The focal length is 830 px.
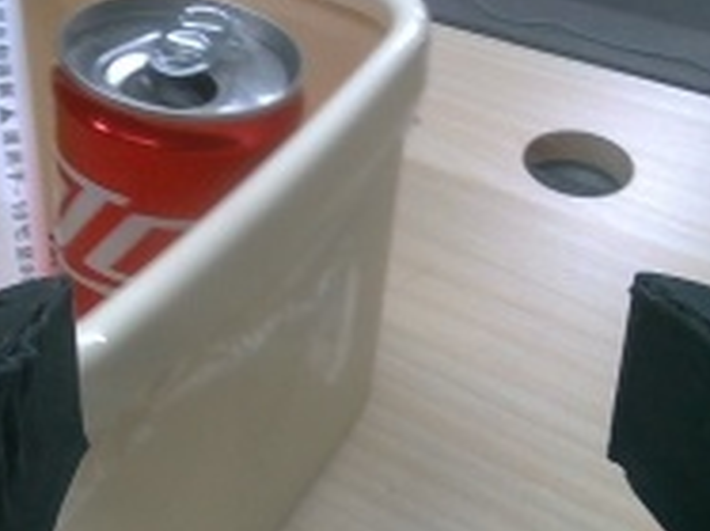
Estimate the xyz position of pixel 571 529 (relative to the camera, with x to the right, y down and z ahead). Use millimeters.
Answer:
(68, 84, 270)

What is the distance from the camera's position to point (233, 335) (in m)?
0.17

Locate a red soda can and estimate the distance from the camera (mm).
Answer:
[161, 134], 178 mm

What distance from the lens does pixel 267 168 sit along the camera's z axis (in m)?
0.16

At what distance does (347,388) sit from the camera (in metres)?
0.27

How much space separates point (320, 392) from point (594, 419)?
0.360ft

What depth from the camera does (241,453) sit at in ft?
0.68

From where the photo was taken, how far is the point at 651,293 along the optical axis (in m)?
0.10

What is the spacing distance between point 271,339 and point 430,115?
0.25 m

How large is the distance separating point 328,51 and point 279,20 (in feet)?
0.06

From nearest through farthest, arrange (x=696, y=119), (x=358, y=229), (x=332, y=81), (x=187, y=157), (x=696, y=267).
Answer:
1. (x=187, y=157)
2. (x=358, y=229)
3. (x=332, y=81)
4. (x=696, y=267)
5. (x=696, y=119)

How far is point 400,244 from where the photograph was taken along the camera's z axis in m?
0.35

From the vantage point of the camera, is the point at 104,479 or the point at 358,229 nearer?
the point at 104,479

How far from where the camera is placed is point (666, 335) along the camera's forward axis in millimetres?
93

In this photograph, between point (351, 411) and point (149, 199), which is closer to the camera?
point (149, 199)

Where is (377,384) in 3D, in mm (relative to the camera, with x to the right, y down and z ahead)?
(8, 44, 305)

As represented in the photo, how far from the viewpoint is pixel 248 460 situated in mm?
212

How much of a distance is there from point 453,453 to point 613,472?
0.05 meters
